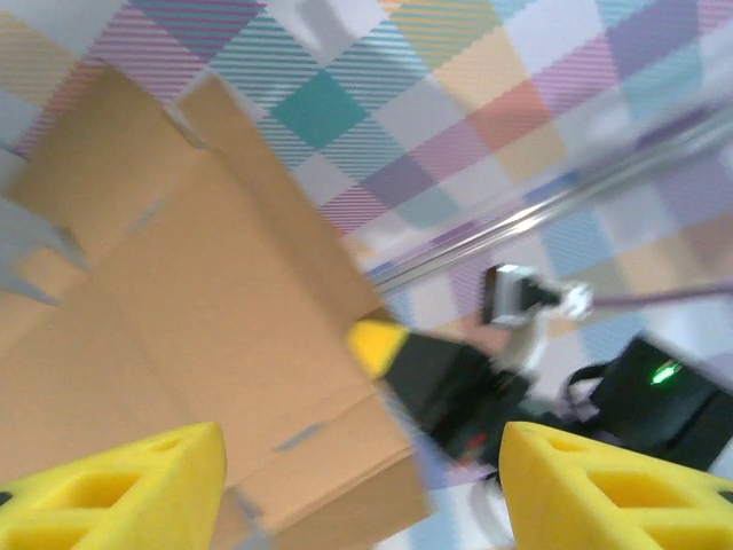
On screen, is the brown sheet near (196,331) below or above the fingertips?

above

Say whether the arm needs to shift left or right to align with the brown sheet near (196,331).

left

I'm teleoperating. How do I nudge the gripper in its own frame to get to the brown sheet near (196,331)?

11.1 cm left, then 9.5 cm down, then 19.0 cm forward

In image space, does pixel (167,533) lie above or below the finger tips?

below

